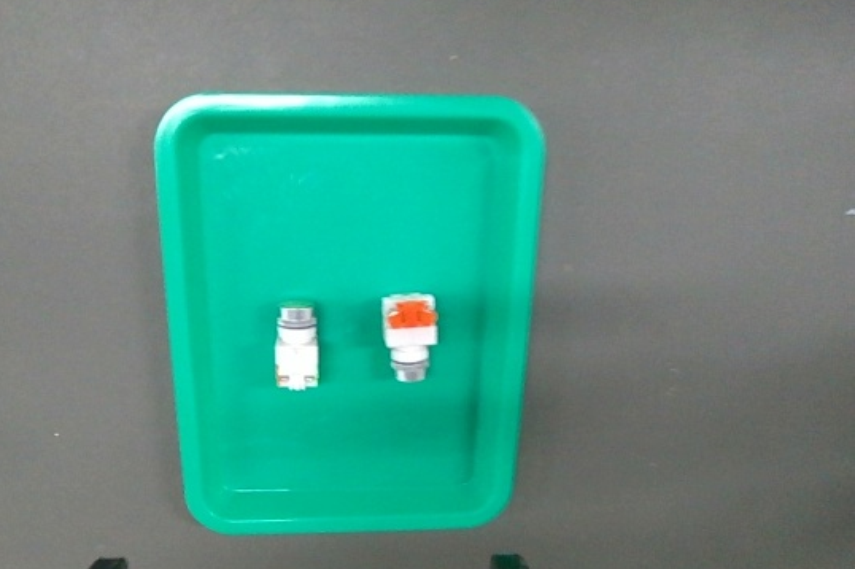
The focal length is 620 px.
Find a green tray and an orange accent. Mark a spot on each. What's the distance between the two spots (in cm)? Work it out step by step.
Green tray: at (337, 202), depth ≈ 45.2 cm
Orange accent: at (412, 313), depth ≈ 45.2 cm
Gap in the image plane ≈ 9.8 cm
Depth gap = 45.2 - 45.2 = 0.0 cm
Total distance = √(gap in the image plane² + depth gap²) = √(9.8² + 0.0²) = 9.8 cm
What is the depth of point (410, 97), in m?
0.413
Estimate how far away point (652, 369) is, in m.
0.508
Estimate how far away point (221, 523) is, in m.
0.499
